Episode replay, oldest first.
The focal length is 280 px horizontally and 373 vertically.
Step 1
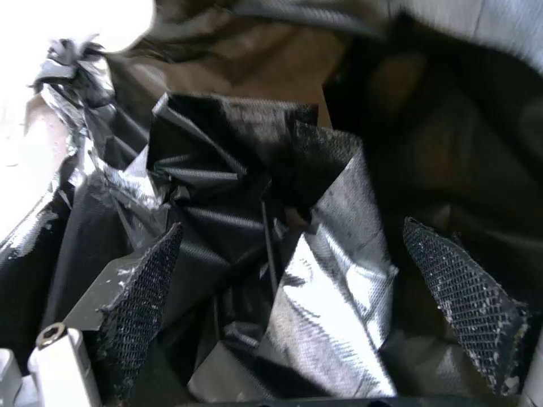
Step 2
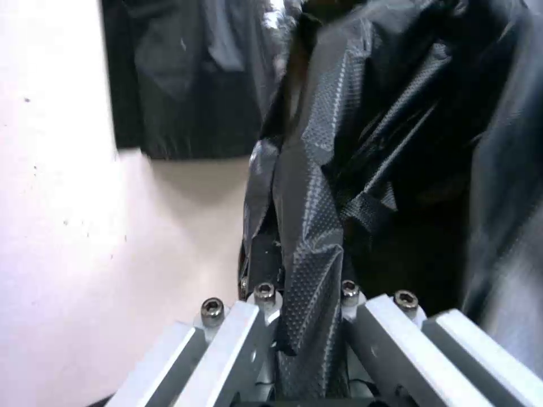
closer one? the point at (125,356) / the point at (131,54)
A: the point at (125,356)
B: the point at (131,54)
B

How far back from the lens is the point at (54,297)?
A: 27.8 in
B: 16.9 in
B

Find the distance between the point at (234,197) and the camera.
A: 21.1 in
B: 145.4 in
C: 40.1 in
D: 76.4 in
A

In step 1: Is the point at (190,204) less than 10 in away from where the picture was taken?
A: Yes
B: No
A

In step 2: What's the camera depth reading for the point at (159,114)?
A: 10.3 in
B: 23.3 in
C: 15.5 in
C

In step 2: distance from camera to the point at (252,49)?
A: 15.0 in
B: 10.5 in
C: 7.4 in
A

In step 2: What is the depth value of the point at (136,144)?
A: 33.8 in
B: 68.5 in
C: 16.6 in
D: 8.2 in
C

